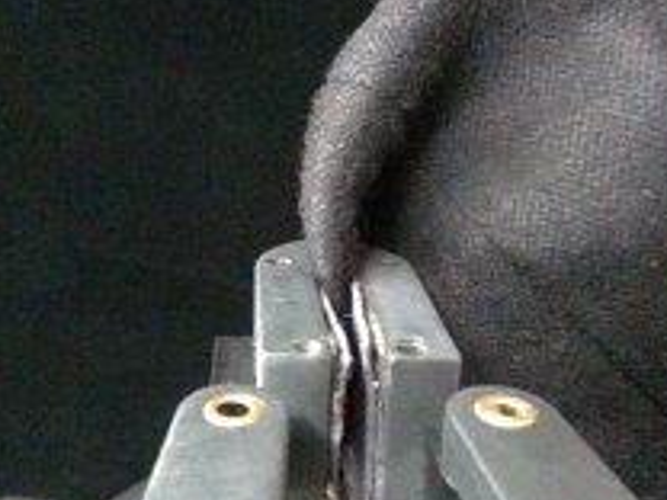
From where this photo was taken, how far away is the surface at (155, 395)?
Roughly 127.6 cm.
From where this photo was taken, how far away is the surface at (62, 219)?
Roughly 111.7 cm.
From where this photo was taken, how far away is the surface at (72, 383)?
Roughly 120.1 cm.
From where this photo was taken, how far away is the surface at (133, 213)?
Roughly 116.3 cm.
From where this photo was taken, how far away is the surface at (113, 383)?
Roughly 123.2 cm.
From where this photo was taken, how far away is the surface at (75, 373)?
Roughly 119.9 cm.
